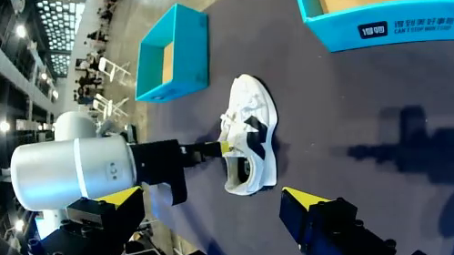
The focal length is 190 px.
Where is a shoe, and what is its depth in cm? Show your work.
Pixel: (249, 119)
Edge pixels: (220, 134), (272, 135)
Size in pixels = sqrt((272 - 220)**2 + (135 - 134)**2) = 52 px
Real size ~ 12.2 cm
Depth = focal length * real size / size in pixels = 190 * 12.2 / 52 = 44.6 cm
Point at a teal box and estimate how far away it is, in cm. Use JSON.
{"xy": [183, 25], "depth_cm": 58.6}
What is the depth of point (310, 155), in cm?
36.9
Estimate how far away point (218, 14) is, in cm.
61.3
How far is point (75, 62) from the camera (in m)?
5.711
